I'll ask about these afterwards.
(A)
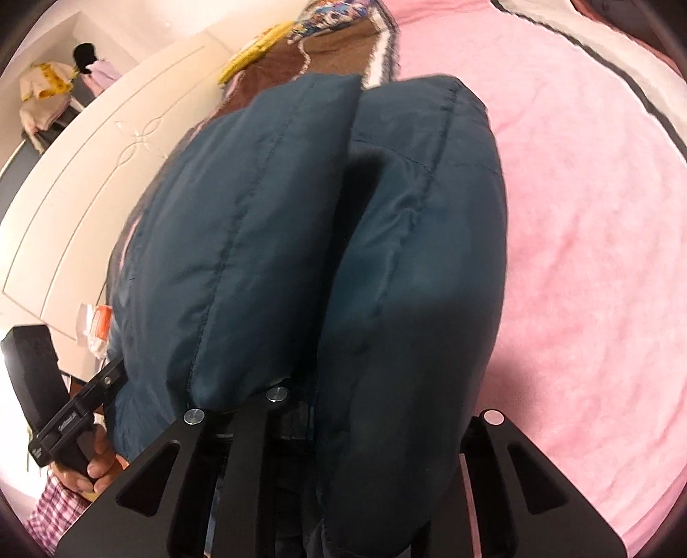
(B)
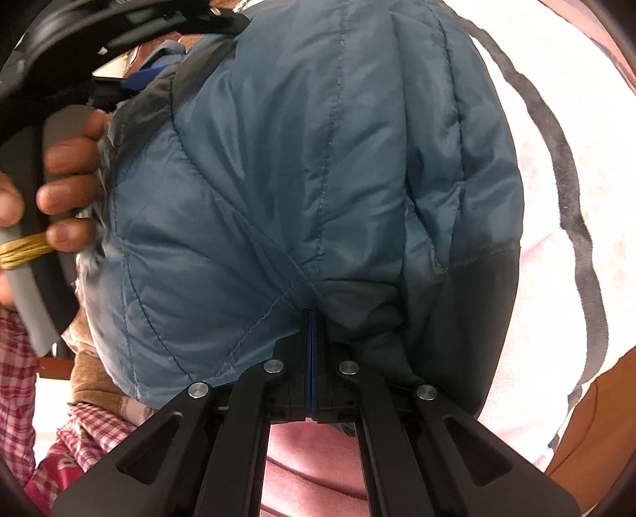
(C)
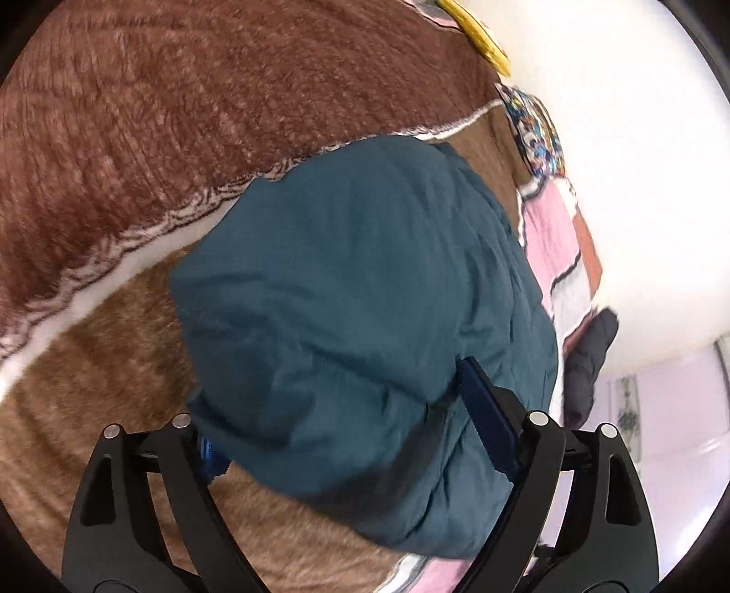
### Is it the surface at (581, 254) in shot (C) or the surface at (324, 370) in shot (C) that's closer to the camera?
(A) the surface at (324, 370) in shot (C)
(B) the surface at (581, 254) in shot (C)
A

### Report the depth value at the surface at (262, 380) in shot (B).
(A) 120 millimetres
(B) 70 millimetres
B

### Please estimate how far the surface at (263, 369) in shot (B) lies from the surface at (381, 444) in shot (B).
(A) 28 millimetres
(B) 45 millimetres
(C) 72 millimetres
B

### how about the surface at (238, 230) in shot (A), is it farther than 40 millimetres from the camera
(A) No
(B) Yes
B

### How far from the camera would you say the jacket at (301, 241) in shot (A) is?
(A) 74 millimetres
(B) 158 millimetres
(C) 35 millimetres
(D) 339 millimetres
A

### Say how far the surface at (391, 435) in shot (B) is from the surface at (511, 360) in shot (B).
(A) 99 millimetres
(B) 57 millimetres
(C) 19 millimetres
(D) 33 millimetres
A

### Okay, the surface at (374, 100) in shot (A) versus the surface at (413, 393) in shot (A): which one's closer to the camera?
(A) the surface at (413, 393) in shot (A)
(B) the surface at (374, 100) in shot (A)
A

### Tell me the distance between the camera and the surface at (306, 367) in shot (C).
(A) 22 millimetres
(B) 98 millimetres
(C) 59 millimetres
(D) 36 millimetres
B

